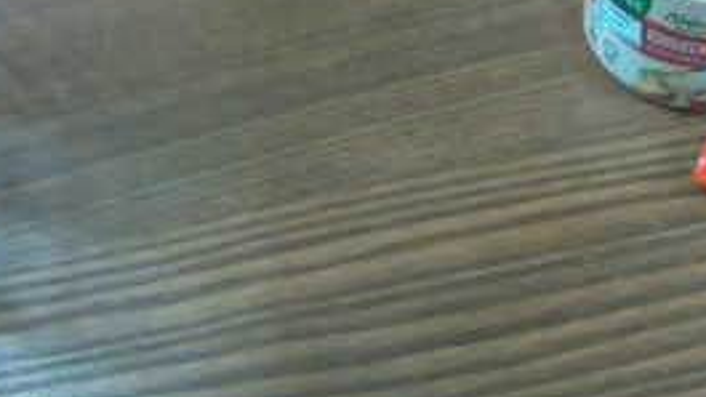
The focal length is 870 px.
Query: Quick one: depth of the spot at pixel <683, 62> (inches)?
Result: 9.6 inches
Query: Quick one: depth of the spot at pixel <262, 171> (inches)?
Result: 11.0 inches
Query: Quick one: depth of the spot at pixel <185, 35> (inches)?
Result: 12.1 inches
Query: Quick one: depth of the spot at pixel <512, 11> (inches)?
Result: 11.5 inches
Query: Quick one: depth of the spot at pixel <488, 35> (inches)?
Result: 11.4 inches
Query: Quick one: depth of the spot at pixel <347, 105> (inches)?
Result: 11.2 inches
